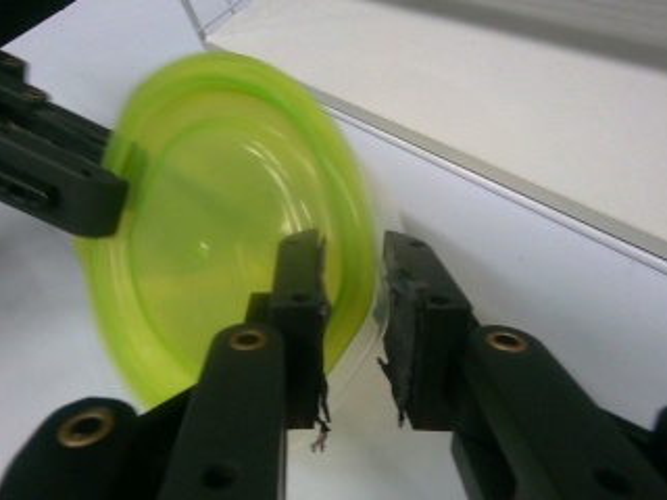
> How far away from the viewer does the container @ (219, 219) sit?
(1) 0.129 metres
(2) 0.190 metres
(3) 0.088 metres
(1)
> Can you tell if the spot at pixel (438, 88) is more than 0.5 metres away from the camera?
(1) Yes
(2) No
(2)
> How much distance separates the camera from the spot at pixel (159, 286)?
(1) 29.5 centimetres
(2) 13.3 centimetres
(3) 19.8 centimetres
(2)
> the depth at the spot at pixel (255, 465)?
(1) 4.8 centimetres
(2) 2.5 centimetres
(1)
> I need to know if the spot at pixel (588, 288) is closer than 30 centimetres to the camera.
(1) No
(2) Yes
(2)
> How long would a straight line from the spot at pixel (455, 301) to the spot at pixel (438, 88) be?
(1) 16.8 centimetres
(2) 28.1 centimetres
(1)
